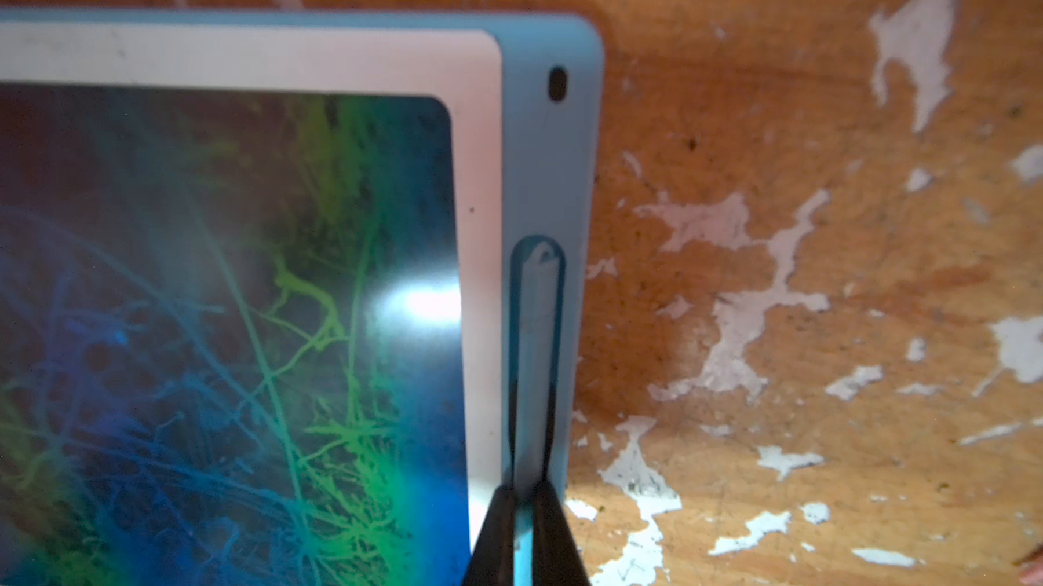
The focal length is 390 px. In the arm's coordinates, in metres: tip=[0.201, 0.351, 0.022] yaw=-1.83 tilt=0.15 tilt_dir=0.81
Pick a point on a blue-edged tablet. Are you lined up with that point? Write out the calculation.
Blue-edged tablet: pixel (288, 203)
Where the gripper would land: (532, 487)
Gap right in the picture ≈ -0.046 m
Gap up in the picture ≈ 0.068 m
Picture right, in the arm's axes = (cos(yaw), sin(yaw)) = (cos(-1.83), sin(-1.83)) = (-0.256, -0.967)
Picture up, in the arm's axes = (-sin(yaw), cos(yaw)) = (0.967, -0.256)
Move = gap right × picture right + gap up × picture up = -0.046 × (-0.256, -0.967) + 0.068 × (0.967, -0.256) = (0.078, 0.027) m
Target = tip + move = (0.201, 0.351) + (0.078, 0.027) = (0.279, 0.378) m
Distance to move = √(0.078² + 0.027²) = 0.083 m
Lined up (within 0.02 m)? 0.083 ≥ 0.02, so no
